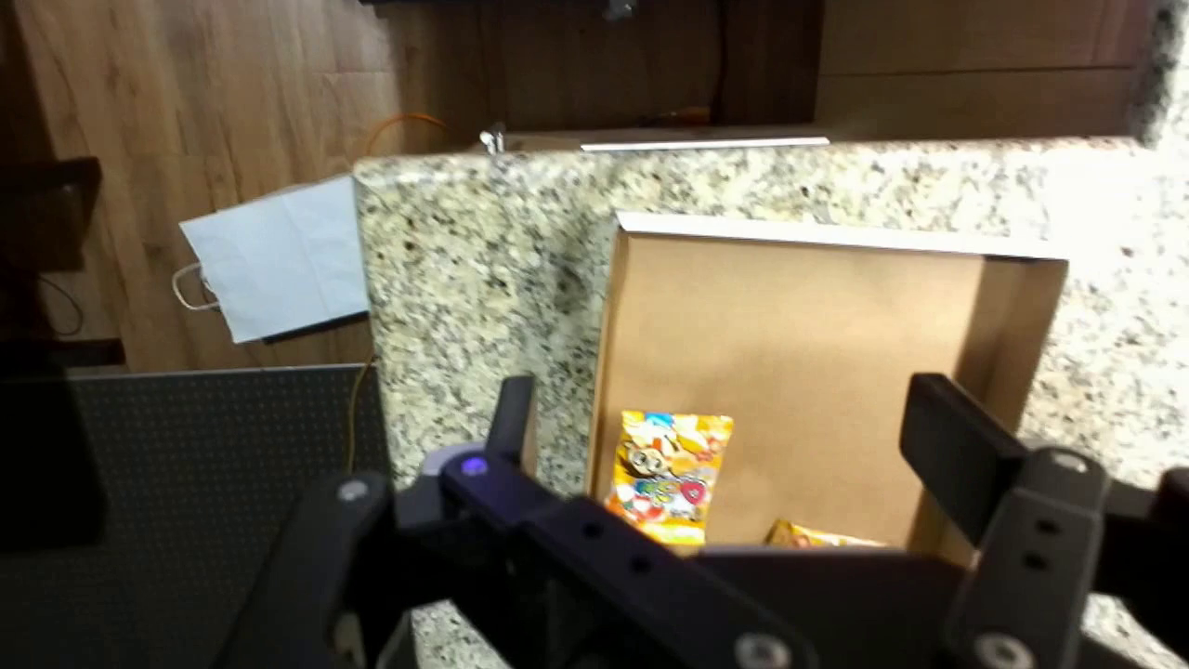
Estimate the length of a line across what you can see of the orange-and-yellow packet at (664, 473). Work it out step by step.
True size ≈ 8.1 cm
Endpoints: (615, 465), (714, 483)
Size in the image = √((714 − 615)² + (483 − 465)²) = 101 px
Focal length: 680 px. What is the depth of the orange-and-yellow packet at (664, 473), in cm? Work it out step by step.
Distance = focal length × true size ÷ size in the image = 680 × 8.1 ÷ 101 = 54.5 cm
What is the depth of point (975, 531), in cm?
13.2
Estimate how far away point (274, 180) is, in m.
1.290
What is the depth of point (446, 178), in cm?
47.1
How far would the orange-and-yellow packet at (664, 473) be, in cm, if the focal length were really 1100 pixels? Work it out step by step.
Distance = focal length × true size ÷ size in the image = 1100 × 8.1 ÷ 101 = 88.2 cm
